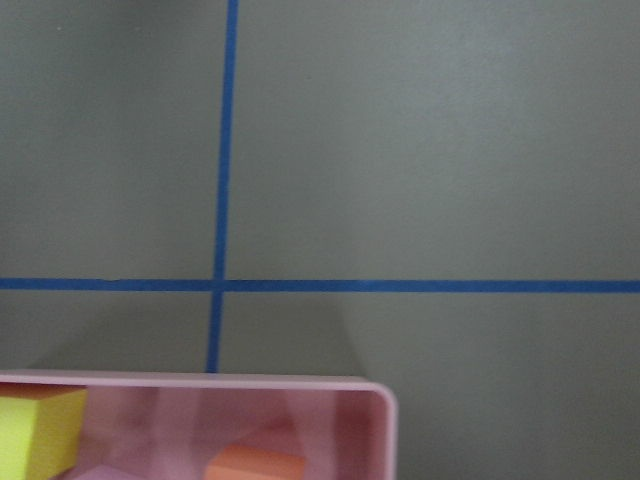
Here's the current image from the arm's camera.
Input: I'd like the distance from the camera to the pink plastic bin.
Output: roughly 37.8 cm
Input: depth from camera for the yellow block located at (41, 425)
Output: roughly 34.0 cm
